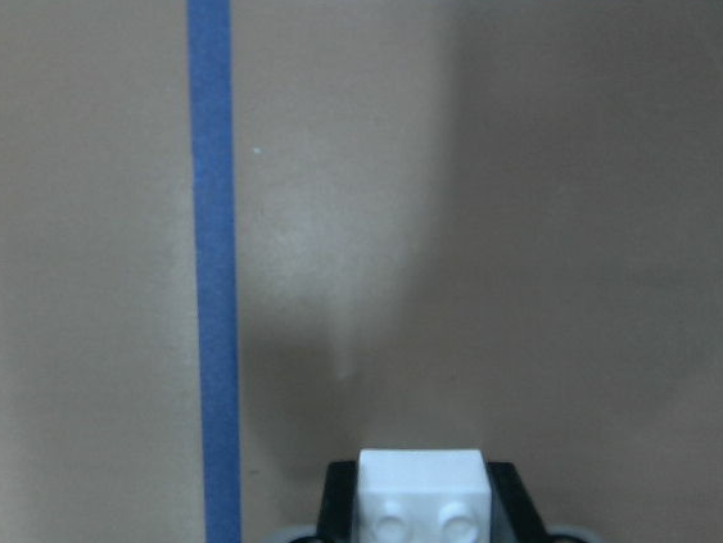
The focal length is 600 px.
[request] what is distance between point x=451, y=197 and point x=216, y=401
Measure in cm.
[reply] 8.3
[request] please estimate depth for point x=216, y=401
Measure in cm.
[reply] 16.2
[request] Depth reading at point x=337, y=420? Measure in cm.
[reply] 16.1
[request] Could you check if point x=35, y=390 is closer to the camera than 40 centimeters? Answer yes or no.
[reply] yes
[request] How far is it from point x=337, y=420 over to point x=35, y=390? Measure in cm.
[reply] 8.3
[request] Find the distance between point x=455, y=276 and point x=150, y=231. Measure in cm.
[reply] 7.8
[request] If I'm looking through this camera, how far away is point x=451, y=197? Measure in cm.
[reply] 14.6
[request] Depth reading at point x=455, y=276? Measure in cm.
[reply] 15.0
